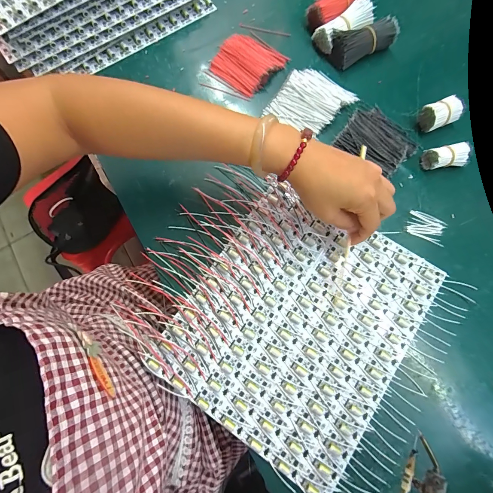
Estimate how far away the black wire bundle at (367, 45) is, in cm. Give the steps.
Opposite edges: (326, 58), (398, 22)
Actual size ≈ 11.9 cm
Size in the image = √((398 − 326)² + (58 − 22)²) = 80 px
Focal length ≈ 280 px
Distance from the camera = focal length × actual size ÷ size in the image = 280 × 11.9 ÷ 80 = 41.6 cm
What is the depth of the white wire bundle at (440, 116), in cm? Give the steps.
Opposite edges: (416, 123), (464, 104)
Actual size ≈ 7.0 cm
Size in the image = √((464 − 416)² + (123 − 104)²) = 52 px
Distance from the camera = focal length × actual size ÷ size in the image = 280 × 7.0 ÷ 52 = 37.7 cm
